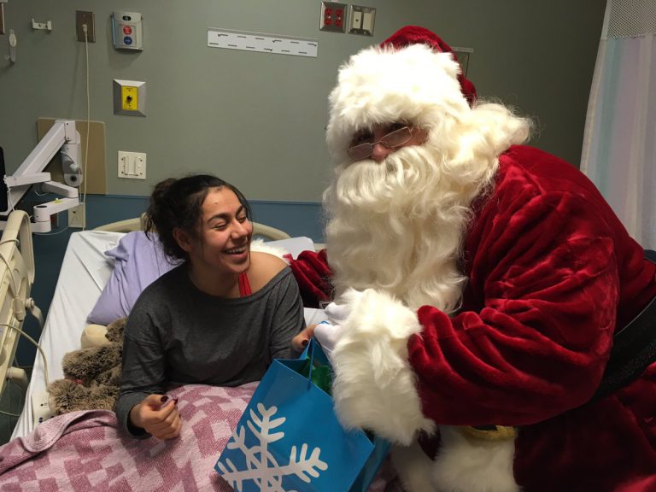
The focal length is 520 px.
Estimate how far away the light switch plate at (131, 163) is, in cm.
244.7
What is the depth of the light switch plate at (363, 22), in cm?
246.1
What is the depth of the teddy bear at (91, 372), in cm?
156.4
